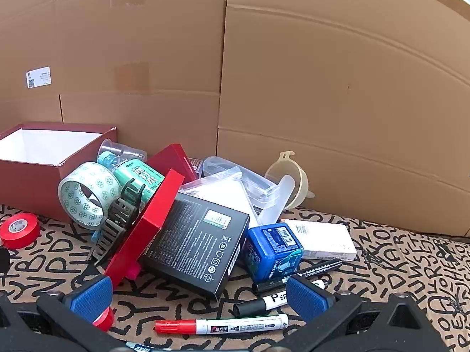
### Which object lies further away from the lens, the black marker @ (x=260, y=304) or the red tray?
black marker

### Which object lies further away from the lens, the red-capped marker @ (x=222, y=326) or the white box @ (x=324, y=240)?
white box

### Which object lies further away from the lens, the black box @ (x=199, y=238) or the open dark-red box @ (x=26, y=167)?
open dark-red box

### Which object lies further away from the lens, the red tape roll or the blue cube?
red tape roll

### Does a 5.1 cm opening suffice to grasp the blue cube across its width? (yes/no)
no

### How far does the camera sit from the funnel? Use cm. Leave out the unit.
40.1

